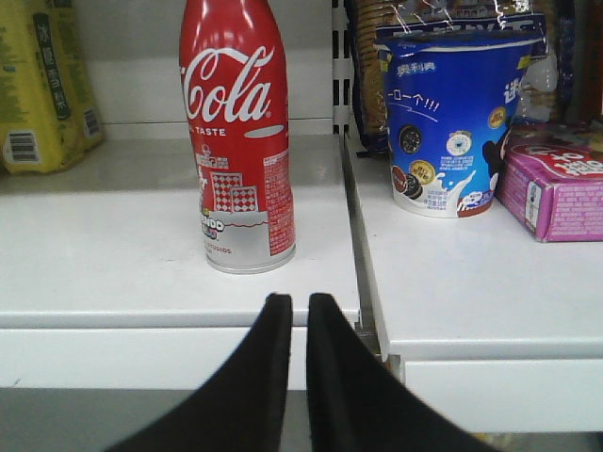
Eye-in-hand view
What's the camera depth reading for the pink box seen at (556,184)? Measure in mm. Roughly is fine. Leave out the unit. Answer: 254
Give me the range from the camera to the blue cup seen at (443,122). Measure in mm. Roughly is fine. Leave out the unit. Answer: 274
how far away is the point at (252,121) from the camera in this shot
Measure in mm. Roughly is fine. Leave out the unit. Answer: 219
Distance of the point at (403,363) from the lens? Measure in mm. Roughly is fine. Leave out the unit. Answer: 190
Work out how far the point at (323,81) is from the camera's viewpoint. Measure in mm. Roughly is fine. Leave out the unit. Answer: 509
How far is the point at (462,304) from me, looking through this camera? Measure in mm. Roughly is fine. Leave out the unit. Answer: 216
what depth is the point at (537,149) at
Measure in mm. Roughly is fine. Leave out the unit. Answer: 311
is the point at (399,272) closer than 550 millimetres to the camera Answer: Yes.
